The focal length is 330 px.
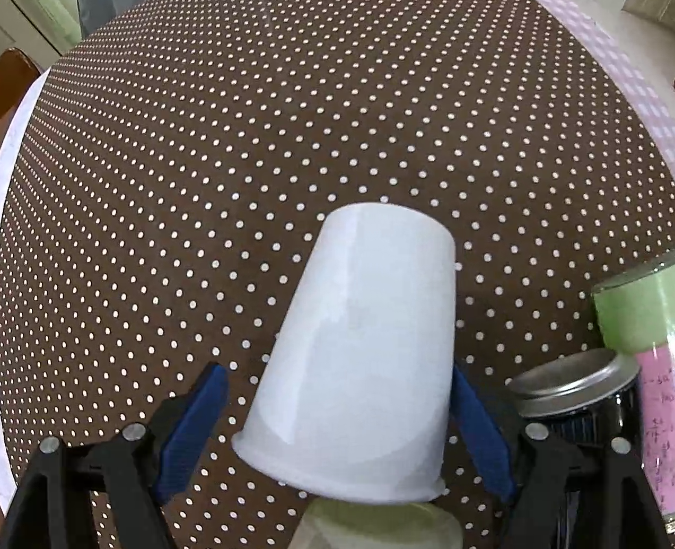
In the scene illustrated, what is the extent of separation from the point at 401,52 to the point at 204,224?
17.4 centimetres

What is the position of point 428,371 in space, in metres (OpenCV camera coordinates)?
(0.027, 0.029, 0.092)

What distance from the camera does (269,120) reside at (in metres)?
0.181

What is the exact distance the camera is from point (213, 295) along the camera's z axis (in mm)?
158

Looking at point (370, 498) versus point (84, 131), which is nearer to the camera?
point (370, 498)

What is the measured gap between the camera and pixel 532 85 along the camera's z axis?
17.3 centimetres

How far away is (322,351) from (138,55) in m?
0.339

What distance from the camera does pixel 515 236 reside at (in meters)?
0.150

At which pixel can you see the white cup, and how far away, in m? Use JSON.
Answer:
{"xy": [361, 364], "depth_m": 0.088}

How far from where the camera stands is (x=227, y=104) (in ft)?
0.620

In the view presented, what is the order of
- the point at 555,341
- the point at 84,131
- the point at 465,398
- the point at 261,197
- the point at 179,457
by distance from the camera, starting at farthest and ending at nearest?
1. the point at 84,131
2. the point at 261,197
3. the point at 555,341
4. the point at 465,398
5. the point at 179,457

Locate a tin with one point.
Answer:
(574, 391)

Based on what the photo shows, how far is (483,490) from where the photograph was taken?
122 mm

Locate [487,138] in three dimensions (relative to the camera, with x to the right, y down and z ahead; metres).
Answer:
(0.087, -0.079, 0.165)

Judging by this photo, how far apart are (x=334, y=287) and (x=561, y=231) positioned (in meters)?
0.137

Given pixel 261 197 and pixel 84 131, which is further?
pixel 84 131

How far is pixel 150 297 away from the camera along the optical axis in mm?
162

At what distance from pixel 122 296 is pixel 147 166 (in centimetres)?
8.8

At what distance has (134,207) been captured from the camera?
0.583ft
